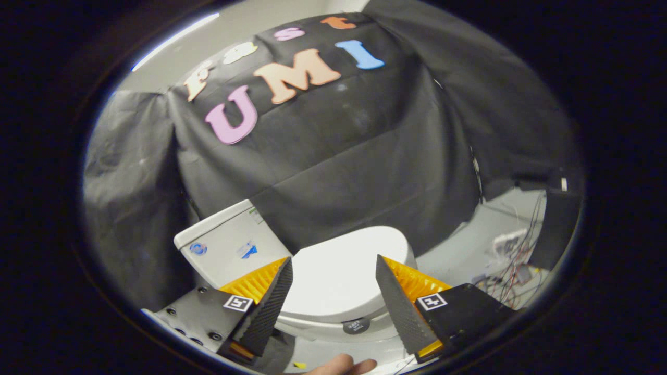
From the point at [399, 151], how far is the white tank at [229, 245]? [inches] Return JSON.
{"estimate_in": 30.9}
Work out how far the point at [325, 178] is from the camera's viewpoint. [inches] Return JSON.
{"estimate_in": 29.1}
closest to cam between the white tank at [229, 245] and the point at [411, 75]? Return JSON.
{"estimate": "white tank at [229, 245]"}
